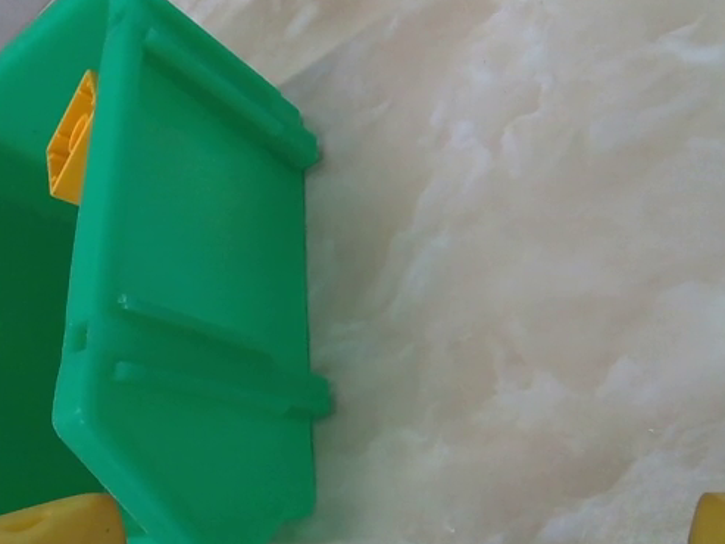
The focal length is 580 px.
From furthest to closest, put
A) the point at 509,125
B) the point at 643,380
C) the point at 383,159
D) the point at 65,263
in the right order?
the point at 65,263, the point at 383,159, the point at 509,125, the point at 643,380

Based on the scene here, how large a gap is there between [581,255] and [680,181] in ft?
0.092

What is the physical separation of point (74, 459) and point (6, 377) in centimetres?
3.7

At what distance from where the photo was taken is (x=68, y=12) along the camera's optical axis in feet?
0.604

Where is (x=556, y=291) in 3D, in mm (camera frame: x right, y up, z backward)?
(49, -5, -142)

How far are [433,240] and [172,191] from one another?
7.2cm

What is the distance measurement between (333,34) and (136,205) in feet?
0.432

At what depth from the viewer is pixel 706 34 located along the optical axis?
0.461ft

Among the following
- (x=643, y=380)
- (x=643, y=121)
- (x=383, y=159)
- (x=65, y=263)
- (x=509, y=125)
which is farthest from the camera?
(x=65, y=263)

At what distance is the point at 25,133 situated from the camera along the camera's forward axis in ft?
0.742

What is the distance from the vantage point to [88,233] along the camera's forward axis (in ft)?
0.421

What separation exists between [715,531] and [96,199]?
5.29 inches

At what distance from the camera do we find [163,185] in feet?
0.485

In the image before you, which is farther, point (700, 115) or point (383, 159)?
point (383, 159)

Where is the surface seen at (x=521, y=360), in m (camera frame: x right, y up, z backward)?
(0.040, -0.022, -0.142)

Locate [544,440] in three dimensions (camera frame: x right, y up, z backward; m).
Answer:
(0.043, -0.040, -0.132)

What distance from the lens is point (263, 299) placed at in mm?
172

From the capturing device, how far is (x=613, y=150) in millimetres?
145

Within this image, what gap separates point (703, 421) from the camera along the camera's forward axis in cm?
11.3

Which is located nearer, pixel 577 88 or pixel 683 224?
pixel 683 224

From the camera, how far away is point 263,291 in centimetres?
17.3

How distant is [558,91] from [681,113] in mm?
35

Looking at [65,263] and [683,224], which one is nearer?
[683,224]
